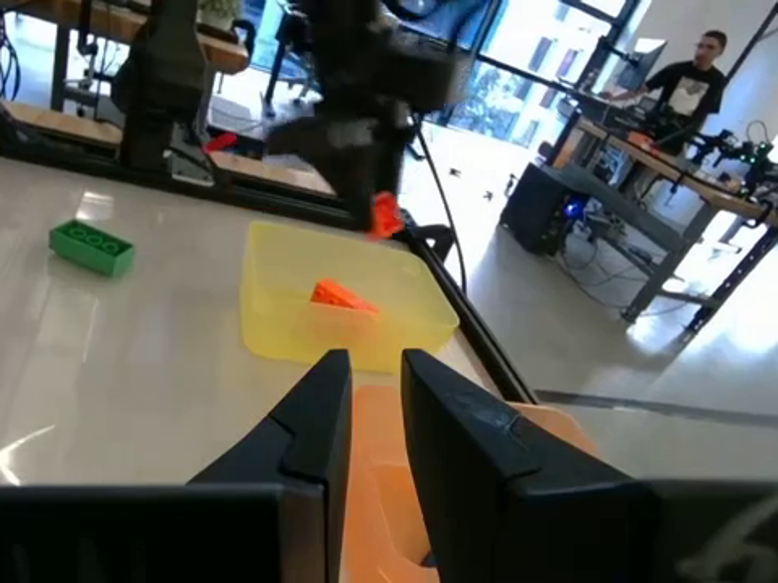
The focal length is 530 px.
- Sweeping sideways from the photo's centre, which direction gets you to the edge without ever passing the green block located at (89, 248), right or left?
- Right.
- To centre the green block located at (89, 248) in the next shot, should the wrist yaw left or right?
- Left.
